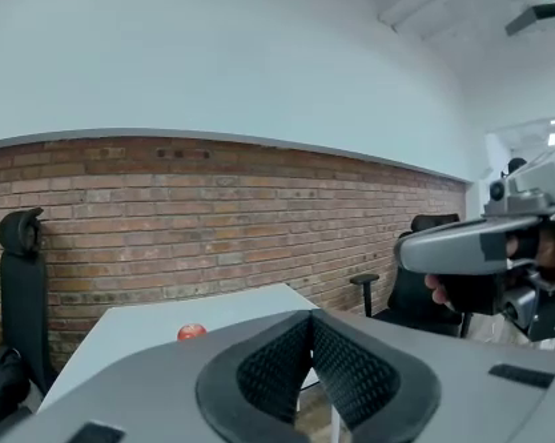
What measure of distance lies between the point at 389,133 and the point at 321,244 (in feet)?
2.77

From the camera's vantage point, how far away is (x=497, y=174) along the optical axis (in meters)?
1.69

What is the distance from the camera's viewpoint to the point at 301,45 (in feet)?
2.77

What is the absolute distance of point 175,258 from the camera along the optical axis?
79.9 cm

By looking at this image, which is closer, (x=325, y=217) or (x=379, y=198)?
(x=325, y=217)

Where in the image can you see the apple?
[192, 334]

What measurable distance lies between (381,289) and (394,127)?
115.4 cm

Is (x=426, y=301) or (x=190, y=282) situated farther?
(x=426, y=301)

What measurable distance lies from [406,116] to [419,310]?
1383 millimetres

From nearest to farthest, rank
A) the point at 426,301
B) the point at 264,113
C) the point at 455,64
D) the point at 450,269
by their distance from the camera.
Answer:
the point at 450,269 < the point at 264,113 < the point at 426,301 < the point at 455,64

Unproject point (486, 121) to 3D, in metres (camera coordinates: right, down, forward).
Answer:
(2.754, -1.388, 1.653)

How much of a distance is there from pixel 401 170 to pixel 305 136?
0.96 m

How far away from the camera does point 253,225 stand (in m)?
0.92

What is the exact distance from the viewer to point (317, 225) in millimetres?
1053

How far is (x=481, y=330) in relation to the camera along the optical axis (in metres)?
1.06

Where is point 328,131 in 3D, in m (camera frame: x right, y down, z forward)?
(0.239, -0.449, 0.913)

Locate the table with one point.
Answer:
(140,347)

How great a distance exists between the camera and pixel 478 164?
1.83m

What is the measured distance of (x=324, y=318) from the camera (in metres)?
0.09
